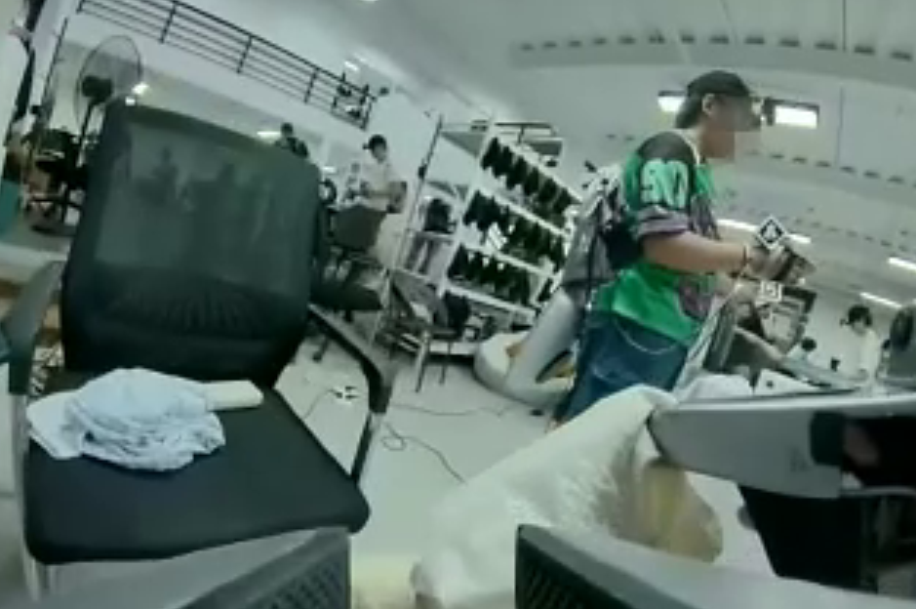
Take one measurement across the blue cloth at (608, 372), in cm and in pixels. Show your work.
Physical size ≈ 25.0 cm
Endpoints: (577, 363), (664, 388)
Apparent size = sqrt((664 - 577)^2 + (388 - 363)^2) = 91 px
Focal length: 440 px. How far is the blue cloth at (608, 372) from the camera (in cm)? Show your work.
Depth = focal length * physical size / apparent size = 440 * 25.0 / 91 = 120.9 cm
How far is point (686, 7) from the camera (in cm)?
229.8
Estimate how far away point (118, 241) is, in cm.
69.9
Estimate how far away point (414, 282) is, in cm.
325.6
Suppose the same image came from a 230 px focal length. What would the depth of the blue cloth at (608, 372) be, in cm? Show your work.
Depth = focal length * physical size / apparent size = 230 * 25.0 / 91 = 63.2 cm
